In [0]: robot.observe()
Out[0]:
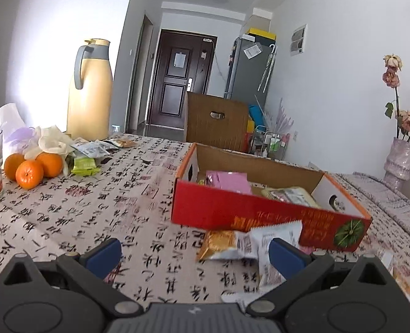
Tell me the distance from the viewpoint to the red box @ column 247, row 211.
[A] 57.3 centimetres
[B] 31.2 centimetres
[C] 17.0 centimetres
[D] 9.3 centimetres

B

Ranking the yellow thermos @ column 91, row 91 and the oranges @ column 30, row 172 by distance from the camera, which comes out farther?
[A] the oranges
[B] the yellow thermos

B

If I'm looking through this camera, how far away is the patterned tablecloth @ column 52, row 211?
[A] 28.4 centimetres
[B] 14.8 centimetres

A

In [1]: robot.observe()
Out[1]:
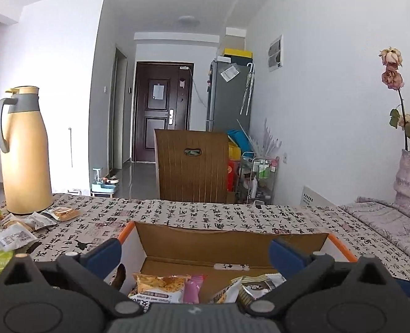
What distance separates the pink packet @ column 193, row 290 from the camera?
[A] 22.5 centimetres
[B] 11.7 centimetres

A

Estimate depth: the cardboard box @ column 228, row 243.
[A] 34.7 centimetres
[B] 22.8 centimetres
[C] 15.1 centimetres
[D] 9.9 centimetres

A

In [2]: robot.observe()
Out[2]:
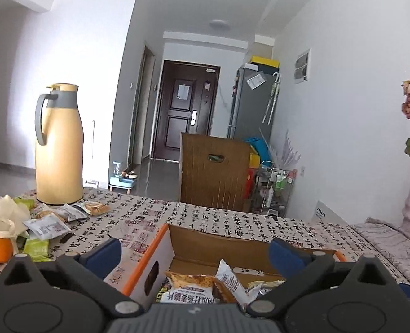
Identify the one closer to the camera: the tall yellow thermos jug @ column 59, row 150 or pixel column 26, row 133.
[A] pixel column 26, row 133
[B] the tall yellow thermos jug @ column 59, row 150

B

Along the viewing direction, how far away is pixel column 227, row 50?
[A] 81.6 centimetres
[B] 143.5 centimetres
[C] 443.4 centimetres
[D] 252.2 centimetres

C

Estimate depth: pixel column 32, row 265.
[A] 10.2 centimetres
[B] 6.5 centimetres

B

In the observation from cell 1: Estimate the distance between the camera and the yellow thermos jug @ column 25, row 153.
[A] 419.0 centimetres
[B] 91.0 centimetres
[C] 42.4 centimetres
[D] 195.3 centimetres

C

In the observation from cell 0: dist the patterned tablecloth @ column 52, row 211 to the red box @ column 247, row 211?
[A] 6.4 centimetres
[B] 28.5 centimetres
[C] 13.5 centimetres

B

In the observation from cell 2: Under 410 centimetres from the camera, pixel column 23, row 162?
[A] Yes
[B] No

A

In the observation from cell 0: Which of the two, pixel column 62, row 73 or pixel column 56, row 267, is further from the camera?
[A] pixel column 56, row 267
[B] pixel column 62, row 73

B

